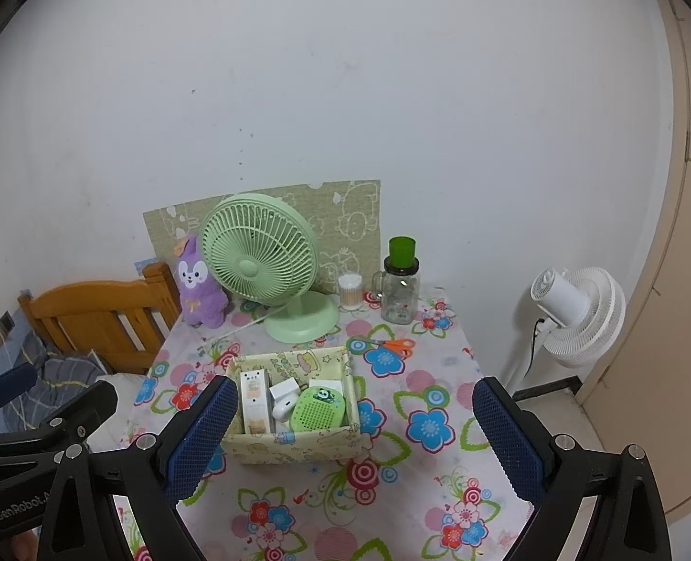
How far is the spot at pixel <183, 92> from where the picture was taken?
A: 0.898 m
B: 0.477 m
B
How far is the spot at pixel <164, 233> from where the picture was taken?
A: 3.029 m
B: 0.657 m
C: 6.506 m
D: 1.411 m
B
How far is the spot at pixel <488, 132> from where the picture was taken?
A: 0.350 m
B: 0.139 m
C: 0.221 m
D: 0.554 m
D
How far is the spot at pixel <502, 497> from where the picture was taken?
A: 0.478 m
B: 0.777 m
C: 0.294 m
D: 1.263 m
C
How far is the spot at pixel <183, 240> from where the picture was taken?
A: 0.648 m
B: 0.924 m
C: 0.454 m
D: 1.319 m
A
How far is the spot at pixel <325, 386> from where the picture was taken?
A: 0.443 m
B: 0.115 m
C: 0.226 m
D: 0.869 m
A
